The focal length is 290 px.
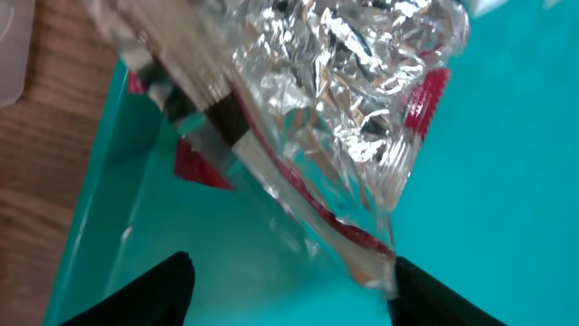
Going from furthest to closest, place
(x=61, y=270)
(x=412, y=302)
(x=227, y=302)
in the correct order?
(x=227, y=302) → (x=61, y=270) → (x=412, y=302)

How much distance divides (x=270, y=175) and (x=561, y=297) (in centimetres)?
19.2

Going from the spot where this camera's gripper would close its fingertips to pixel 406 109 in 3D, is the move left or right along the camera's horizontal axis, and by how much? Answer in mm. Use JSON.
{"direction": "right", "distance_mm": 40}

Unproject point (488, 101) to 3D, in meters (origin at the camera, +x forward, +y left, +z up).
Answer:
(0.129, -0.087, 0.027)

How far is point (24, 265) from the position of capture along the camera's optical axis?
131mm

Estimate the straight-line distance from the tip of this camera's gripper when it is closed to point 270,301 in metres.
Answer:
0.063

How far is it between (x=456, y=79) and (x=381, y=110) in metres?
0.054

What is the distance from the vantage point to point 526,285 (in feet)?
0.522

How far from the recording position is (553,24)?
0.122 meters

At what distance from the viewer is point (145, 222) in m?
0.129

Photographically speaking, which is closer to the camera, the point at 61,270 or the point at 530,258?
the point at 61,270

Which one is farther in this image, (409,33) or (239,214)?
(239,214)

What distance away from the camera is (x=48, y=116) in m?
0.115

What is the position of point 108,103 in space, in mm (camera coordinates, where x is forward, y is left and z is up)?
(105, 66, 22)

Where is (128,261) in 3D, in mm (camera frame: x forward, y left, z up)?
(134, 74, -45)

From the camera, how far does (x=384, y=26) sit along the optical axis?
0.094 m

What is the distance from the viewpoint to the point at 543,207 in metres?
0.146

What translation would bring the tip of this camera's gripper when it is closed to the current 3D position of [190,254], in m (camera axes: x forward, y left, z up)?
(0.041, 0.045, -0.008)

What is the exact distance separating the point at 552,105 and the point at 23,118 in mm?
225

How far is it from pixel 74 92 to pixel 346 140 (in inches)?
4.19

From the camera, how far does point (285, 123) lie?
8.4 cm

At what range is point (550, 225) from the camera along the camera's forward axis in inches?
5.88

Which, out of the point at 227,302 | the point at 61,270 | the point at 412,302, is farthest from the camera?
the point at 227,302

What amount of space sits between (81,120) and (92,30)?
35 millimetres

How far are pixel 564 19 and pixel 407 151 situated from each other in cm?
9.4

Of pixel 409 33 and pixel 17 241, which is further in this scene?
pixel 17 241

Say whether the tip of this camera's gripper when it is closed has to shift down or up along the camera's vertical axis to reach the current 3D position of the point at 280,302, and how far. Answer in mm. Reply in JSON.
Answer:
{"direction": "down", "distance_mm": 36}
